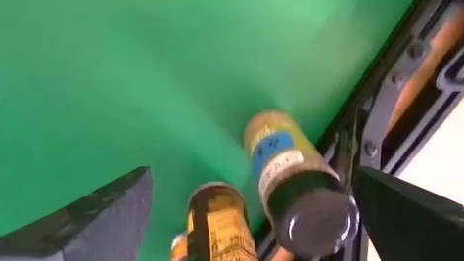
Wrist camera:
Question: Would it be a mistake to describe the dark-lidded jar @ (306, 201) as being to the left of the yellow-lidded jar @ (222, 245) in this photo?
Answer: yes

Question: Should a planner that only sees the left half of the picture be able to grasp the dark-lidded jar @ (306, 201)?
Answer: no

